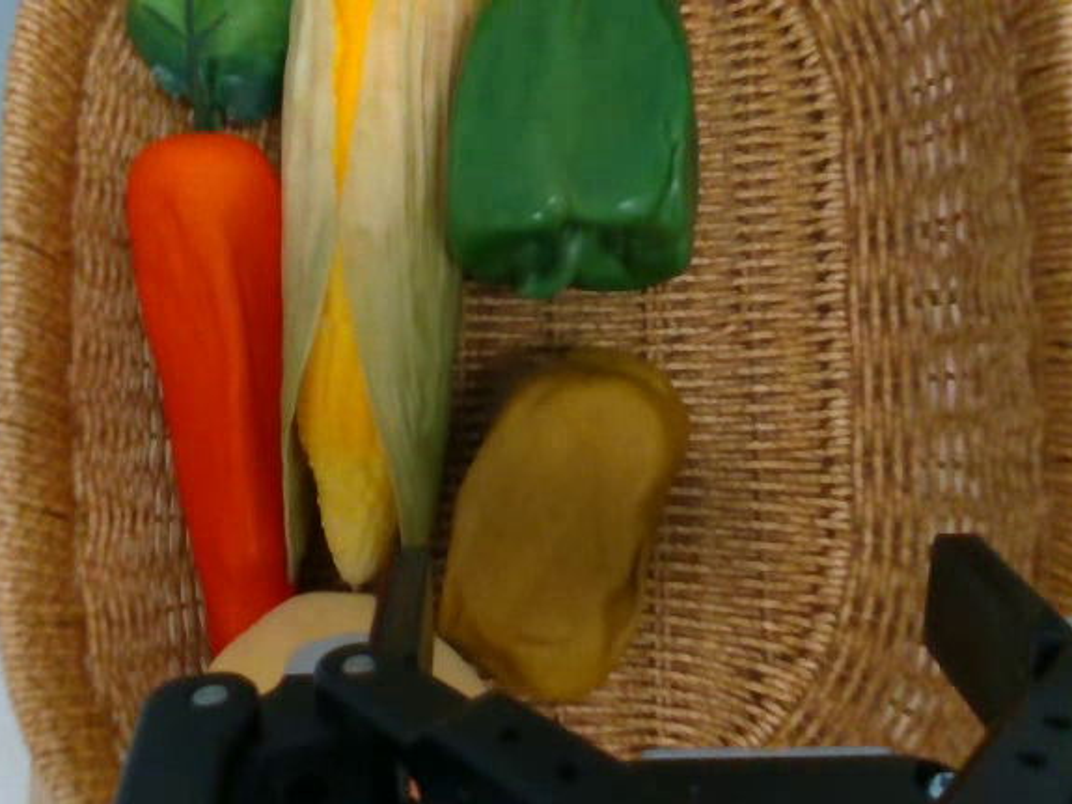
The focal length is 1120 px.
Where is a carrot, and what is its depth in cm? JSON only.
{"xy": [204, 374], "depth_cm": 30.8}
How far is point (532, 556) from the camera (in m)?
0.282
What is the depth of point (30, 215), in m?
0.293
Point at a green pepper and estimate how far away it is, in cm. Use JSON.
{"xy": [573, 142], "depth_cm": 27.8}
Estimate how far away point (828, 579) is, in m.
0.315
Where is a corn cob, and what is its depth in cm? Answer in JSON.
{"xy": [360, 278], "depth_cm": 29.8}
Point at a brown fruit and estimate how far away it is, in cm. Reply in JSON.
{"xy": [556, 521], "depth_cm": 28.2}
